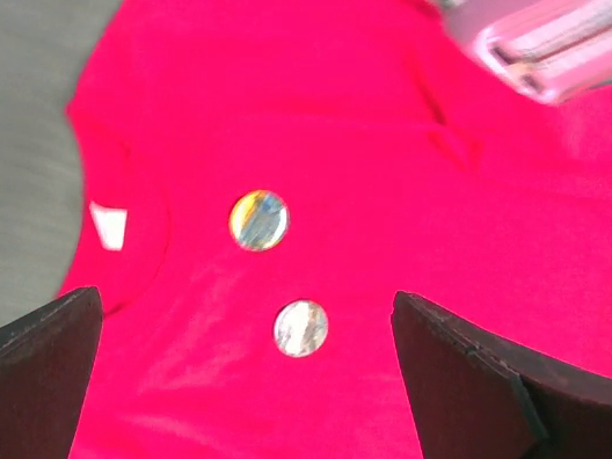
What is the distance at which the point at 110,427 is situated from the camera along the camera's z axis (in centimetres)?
33.6

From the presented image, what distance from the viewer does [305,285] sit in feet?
1.283

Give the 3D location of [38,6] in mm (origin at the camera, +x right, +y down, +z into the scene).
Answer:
(-178, -149, 316)

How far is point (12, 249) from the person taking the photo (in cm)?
31.3

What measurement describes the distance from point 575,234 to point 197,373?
1.205 ft

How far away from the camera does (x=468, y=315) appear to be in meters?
0.451

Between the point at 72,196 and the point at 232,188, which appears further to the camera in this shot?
the point at 232,188

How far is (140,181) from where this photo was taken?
1.107ft

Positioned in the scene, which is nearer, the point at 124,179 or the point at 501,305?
the point at 124,179

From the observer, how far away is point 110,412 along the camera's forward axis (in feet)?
1.100

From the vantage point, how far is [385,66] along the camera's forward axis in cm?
40.7

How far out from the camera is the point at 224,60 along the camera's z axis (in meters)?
0.357

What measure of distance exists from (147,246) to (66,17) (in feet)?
0.538

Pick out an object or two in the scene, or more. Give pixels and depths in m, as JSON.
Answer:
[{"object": "pink case", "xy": [574, 15], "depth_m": 0.332}]

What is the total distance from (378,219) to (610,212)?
246 mm

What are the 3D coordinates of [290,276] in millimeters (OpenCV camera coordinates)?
(-13, 36, 386)

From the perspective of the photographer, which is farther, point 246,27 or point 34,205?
point 246,27

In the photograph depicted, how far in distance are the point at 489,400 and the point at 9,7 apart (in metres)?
0.360
